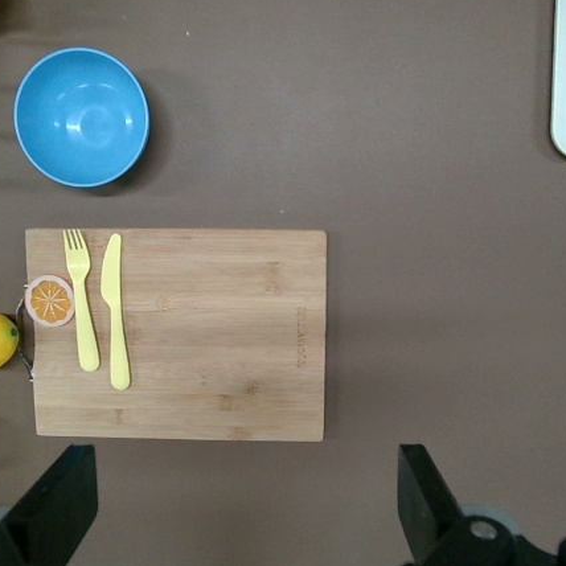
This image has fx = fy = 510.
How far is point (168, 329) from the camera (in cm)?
56.8
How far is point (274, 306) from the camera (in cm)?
56.2
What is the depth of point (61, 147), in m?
0.54
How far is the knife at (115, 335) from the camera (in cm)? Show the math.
True span ≈ 16.6 cm
Edge pixels: (109, 241), (119, 389)
Span in the image = √((119 − 109)² + (389 − 241)²) = 148 px
Depth = focal length × true span / span in the image = 510 × 16.6 / 148 = 57.2 cm
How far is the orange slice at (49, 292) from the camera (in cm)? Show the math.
True span ≈ 5.6 cm
Edge pixels: (49, 275), (49, 325)
Span in the image = 325 − 275 = 50 px
Depth = focal length × true span / span in the image = 510 × 5.6 / 50 = 57.1 cm
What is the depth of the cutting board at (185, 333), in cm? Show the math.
True span ≈ 32.3 cm
Edge pixels: (34, 332), (324, 335)
Span in the image = √((324 − 34)² + (335 − 332)²) = 290 px
Depth = focal length × true span / span in the image = 510 × 32.3 / 290 = 56.8 cm
